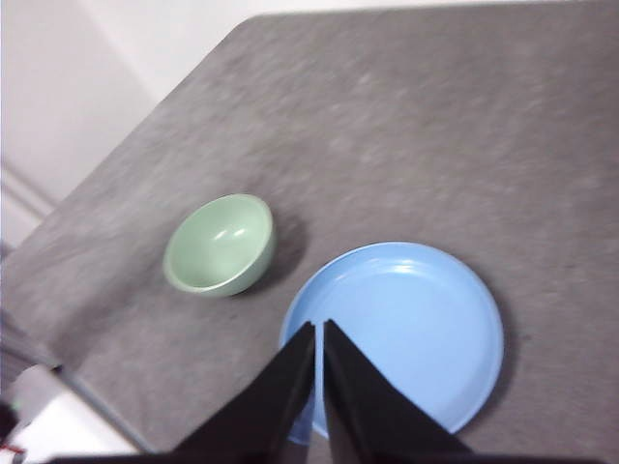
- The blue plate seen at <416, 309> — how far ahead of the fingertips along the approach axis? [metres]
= 0.263
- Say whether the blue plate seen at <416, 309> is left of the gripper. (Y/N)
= N
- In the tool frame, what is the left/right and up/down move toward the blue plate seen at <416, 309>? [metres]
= 0.096 right, then 0.153 down
